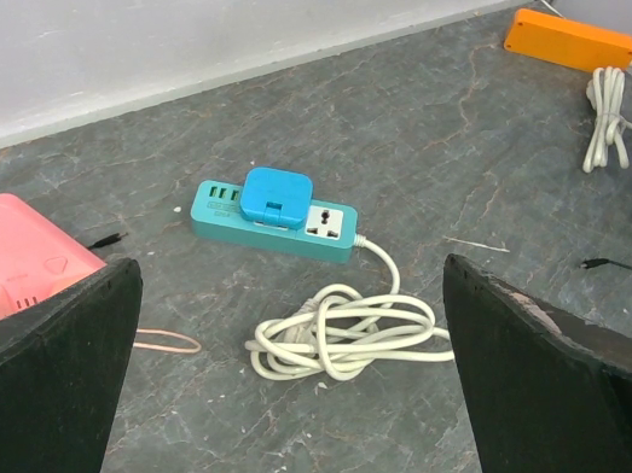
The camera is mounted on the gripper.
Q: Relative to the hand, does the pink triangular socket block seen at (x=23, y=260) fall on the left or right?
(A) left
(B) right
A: (A)
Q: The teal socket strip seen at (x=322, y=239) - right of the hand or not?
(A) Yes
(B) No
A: (A)
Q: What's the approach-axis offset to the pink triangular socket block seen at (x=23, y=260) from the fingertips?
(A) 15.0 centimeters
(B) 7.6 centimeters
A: (A)
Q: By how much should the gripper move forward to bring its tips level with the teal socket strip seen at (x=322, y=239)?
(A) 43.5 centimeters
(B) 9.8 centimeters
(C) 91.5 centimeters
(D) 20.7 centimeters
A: (D)
